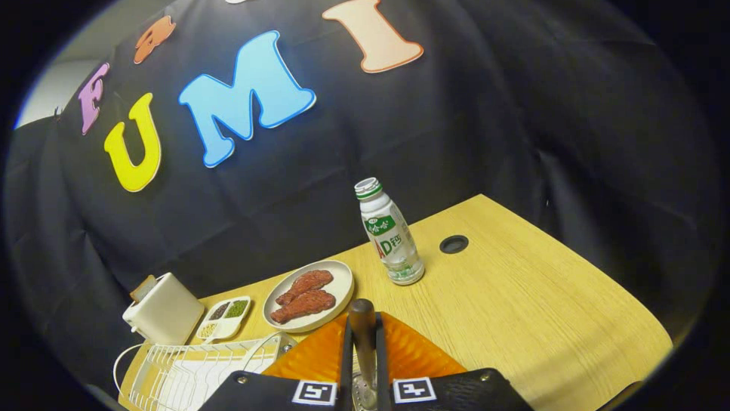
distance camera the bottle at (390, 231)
Approximately 0.327 m.
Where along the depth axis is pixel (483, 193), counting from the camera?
Approximately 0.594 m.
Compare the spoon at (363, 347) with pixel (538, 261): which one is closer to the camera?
The spoon at (363, 347).
